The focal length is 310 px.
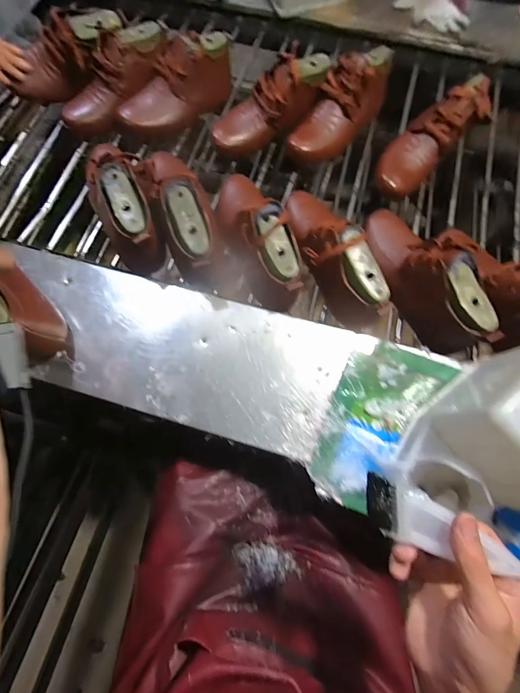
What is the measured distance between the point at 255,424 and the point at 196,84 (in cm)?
68.1

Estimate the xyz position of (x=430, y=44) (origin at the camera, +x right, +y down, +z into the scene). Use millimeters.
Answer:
(417, -738, 766)

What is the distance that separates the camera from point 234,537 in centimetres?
49.4

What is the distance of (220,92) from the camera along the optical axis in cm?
69.1

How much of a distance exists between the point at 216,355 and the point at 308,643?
399 mm

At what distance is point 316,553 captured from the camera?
0.50 meters

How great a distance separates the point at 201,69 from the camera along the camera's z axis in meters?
0.62

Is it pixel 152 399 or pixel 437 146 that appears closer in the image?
pixel 152 399

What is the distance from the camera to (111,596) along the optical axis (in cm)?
97.3

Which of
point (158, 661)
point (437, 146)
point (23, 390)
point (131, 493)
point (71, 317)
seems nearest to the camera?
point (23, 390)

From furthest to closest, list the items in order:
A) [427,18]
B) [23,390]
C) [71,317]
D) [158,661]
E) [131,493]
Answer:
[131,493] → [427,18] → [71,317] → [158,661] → [23,390]

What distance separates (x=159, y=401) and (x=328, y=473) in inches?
10.23

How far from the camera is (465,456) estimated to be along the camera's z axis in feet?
1.24

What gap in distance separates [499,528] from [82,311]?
67.9 centimetres

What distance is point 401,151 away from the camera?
1.905ft

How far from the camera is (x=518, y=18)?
2.607 ft

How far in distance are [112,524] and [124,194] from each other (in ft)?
3.20

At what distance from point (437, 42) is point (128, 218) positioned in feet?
2.88

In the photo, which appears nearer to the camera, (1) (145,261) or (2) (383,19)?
(1) (145,261)

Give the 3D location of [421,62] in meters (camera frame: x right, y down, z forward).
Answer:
(0.414, -0.728, 0.802)

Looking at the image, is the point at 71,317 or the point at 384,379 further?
the point at 71,317

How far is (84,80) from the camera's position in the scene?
0.66 meters

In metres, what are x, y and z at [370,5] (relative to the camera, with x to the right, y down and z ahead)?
(0.280, -0.867, 0.795)
